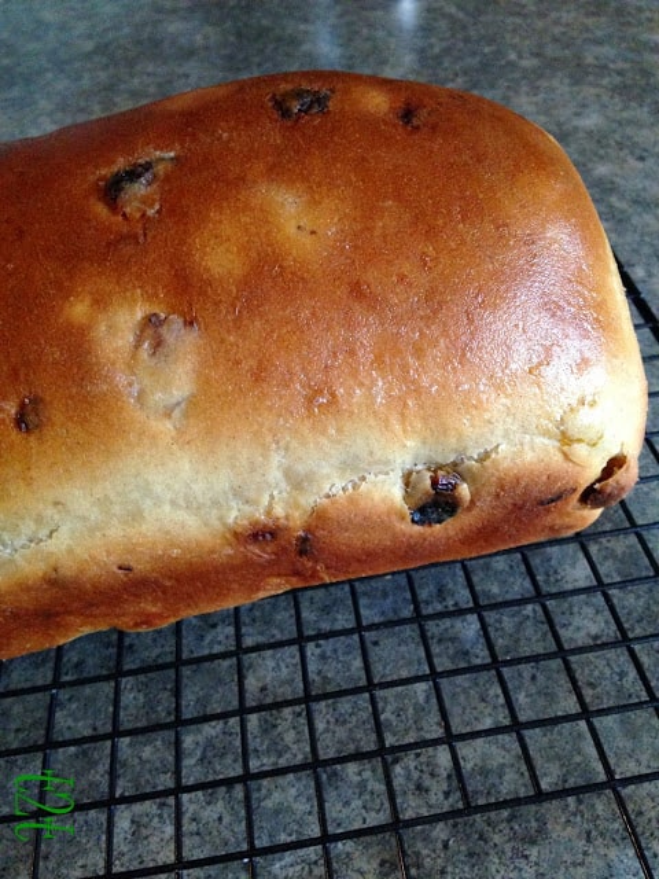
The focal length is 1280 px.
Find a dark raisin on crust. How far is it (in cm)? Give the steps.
Pixel: (137, 187)
Endpoints: (113, 210), (173, 153)
Apparent size = √((173 − 113)² + (210 − 153)²) = 83 px
Physical size ≈ 1.5 cm
Depth = focal length × physical size ÷ apparent size = 1280 × 1.5 ÷ 83 = 23.1 cm
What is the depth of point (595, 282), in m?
0.227
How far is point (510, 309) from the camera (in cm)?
21.9
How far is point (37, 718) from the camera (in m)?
0.254
